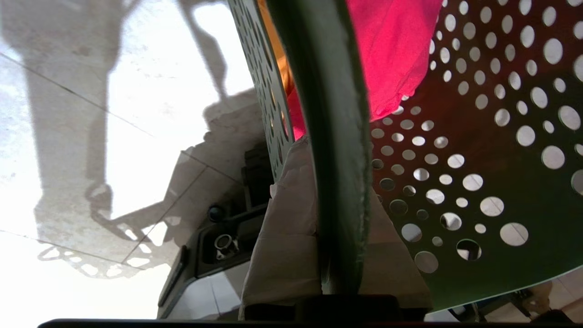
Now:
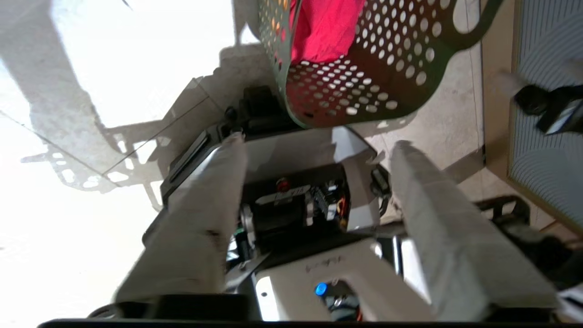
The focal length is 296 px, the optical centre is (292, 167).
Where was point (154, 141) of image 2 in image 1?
[162, 223]
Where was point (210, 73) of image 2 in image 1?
[201, 140]
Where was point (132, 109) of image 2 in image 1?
[128, 195]
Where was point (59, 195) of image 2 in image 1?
[87, 289]
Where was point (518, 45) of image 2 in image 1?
out of view
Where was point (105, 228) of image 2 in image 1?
[144, 307]
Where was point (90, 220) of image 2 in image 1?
[126, 303]
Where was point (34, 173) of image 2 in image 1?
[55, 275]
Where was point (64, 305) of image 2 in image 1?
out of view
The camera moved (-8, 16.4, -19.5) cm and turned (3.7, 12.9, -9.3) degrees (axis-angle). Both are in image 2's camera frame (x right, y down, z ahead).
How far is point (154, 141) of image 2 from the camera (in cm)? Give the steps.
In image 1: (162, 223)
Lens distortion: small
With the camera's turn undone = (162, 223) rotated by (-3.7, -12.9, 9.3) degrees = (59, 221)
Parallax in x = 59 - 154 = -95 px
Pixels from centre = 59 - 292 = -233 px
Depth = (focal length * move right - pixels from centre * move ahead) / parallax = (296 * (-8) - (-233) * (-19.5)) / (-95) = (-2368 - 4543.5) / (-95) = -6911.5 / (-95) = 72.8 cm
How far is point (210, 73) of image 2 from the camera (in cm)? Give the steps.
In image 1: (201, 140)
Lens distortion: small
With the camera's turn undone = (201, 140) rotated by (-3.7, -12.9, 9.3) degrees = (127, 136)
Parallax in x = 127 - 210 = -83 px
Pixels from centre = 127 - 292 = -165 px
Depth = (focal length * move right - pixels from centre * move ahead) / parallax = (296 * (-8) - (-165) * (-19.5)) / (-83) = (-2368 - 3217.5) / (-83) = -5585.5 / (-83) = 67.3 cm
